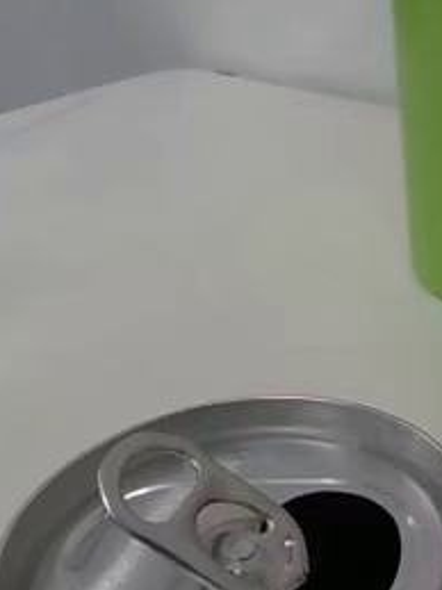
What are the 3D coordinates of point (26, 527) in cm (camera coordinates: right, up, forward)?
(-2.2, -2.6, 9.9)

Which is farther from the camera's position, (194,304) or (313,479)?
(194,304)

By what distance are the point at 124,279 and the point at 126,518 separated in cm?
35.1

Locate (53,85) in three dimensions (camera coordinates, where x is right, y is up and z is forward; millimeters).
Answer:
(-194, 241, 1140)

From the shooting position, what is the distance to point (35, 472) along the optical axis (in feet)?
0.982

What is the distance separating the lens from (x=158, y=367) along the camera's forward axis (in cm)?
35.3

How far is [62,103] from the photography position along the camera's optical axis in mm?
815

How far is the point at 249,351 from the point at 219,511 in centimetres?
25.6

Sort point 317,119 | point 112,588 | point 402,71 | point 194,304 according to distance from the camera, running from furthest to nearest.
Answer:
point 317,119 → point 194,304 → point 402,71 → point 112,588

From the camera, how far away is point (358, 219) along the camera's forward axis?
0.467 m

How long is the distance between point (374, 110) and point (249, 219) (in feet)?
0.676

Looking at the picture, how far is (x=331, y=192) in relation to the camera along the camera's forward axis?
0.510m

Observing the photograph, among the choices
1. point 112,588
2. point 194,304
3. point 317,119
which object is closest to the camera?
point 112,588

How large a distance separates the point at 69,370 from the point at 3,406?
0.031 m

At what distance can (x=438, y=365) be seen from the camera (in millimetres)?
322

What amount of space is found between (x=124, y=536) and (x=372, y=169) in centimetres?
46.3

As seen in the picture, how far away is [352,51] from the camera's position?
667mm

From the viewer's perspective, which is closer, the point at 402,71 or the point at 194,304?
the point at 402,71

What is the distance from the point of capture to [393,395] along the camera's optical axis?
1.011 ft

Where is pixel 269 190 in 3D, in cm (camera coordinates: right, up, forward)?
(2.9, 5.8, 52.9)

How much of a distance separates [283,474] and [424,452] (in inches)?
0.66

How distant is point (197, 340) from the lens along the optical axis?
369 mm

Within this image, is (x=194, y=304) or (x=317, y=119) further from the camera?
(x=317, y=119)
